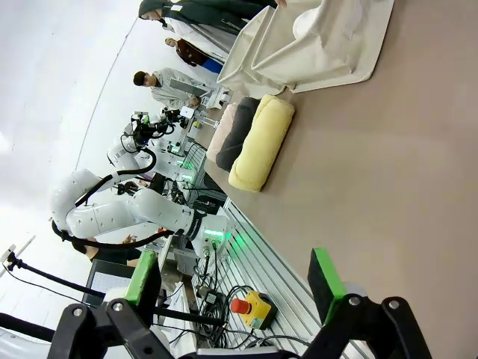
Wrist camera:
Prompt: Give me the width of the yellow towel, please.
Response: 7.9 centimeters

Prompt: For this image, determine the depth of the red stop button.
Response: 62.1 centimeters

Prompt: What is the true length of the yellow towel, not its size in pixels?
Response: 20.7 centimeters

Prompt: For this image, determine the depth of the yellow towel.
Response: 55.9 centimeters

